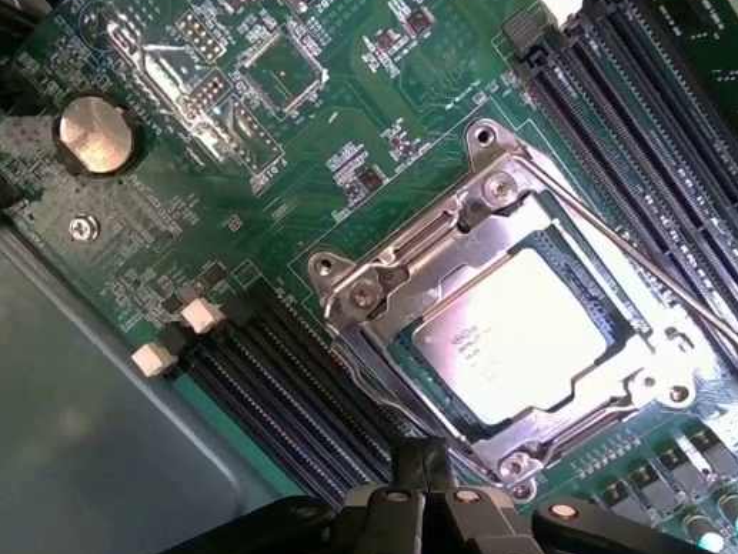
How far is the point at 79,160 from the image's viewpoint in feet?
0.498

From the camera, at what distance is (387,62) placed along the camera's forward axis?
0.143 m

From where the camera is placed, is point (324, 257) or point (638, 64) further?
point (324, 257)

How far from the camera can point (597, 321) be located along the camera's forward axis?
6.05 inches

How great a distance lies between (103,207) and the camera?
16.1 cm

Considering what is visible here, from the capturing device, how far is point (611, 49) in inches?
5.30

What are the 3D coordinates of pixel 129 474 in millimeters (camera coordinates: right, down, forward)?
(-75, 62, 176)

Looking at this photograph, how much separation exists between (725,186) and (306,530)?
131mm

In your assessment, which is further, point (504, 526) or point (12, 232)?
point (12, 232)

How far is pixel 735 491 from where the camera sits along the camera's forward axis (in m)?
0.171

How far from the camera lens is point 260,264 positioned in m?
0.162

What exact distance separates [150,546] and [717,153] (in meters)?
0.204

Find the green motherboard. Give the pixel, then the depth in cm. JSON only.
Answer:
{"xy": [350, 90], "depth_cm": 14.6}

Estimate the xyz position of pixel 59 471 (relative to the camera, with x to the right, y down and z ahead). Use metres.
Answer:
(-0.099, 0.062, 0.178)

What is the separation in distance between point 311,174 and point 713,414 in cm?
13.7

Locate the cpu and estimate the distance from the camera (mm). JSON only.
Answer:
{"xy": [510, 337], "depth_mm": 154}

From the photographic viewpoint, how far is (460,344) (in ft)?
0.511

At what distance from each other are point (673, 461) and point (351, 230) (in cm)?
11.9
